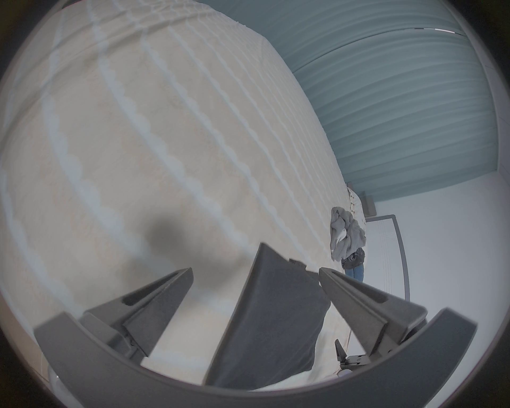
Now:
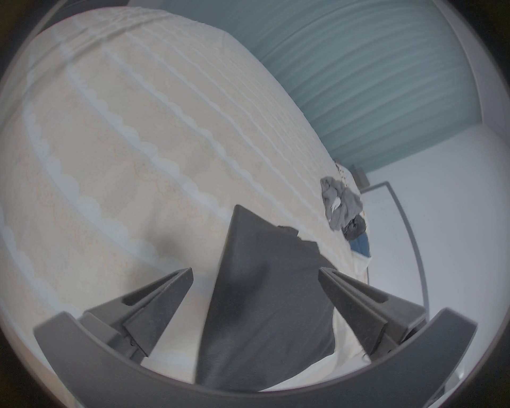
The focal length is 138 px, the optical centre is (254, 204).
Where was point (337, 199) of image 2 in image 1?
[343, 231]
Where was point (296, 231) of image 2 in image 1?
[305, 265]
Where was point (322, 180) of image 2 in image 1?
[333, 209]
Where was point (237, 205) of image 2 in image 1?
[262, 243]
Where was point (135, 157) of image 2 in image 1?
[182, 194]
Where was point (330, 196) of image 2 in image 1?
[337, 227]
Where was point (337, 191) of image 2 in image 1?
[345, 223]
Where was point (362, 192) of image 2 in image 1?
[367, 221]
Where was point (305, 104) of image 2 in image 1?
[329, 124]
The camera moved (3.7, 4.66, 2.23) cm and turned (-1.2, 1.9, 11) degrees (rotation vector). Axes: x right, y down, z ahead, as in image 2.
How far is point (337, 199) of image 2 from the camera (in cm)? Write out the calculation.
Same point in image 1: (343, 231)
Lens distortion: too large to triangulate
Depth by eye: about 45.6 cm
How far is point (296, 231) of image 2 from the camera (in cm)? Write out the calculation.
Same point in image 1: (305, 265)
Lens distortion: too large to triangulate
Depth by eye: about 23.8 cm
